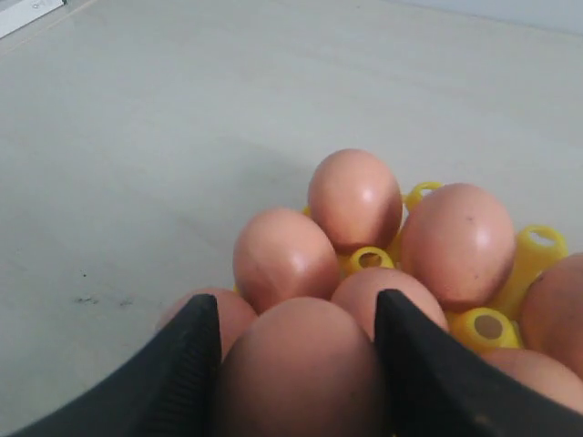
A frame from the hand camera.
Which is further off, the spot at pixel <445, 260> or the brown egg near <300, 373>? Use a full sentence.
Ranking the spot at pixel <445, 260> and the brown egg near <300, 373> by depth, the farther comes out as the spot at pixel <445, 260>.
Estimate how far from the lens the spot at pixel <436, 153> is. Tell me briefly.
The depth of the spot at pixel <436, 153> is 28.0 centimeters.
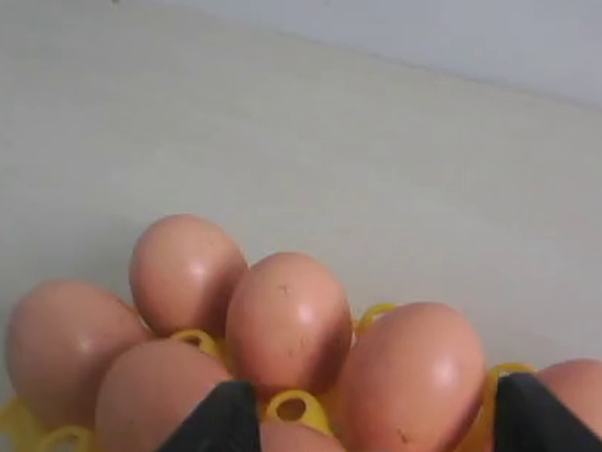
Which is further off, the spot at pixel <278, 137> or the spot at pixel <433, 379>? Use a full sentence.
Ranking the spot at pixel <278, 137> and the spot at pixel <433, 379> by depth, the farther comes out as the spot at pixel <278, 137>.
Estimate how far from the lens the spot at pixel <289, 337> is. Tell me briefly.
The depth of the spot at pixel <289, 337> is 22.9 centimeters.
